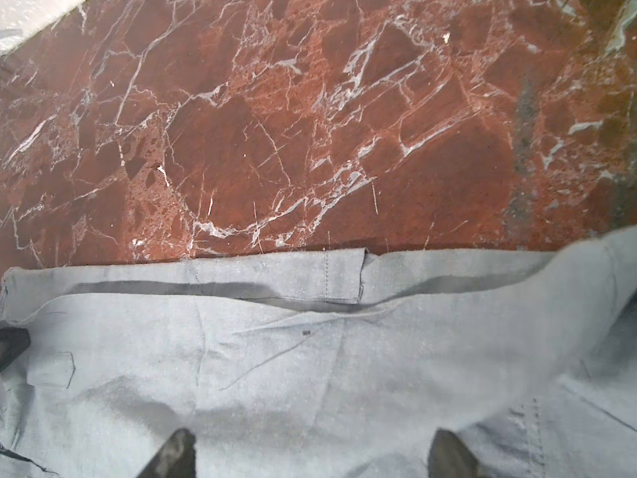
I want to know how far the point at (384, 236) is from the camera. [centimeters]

24.3 centimeters

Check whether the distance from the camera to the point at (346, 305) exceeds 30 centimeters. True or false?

false

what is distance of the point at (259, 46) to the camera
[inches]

13.2 inches

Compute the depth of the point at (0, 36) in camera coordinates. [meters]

0.647 meters

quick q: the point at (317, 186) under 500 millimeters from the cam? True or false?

true

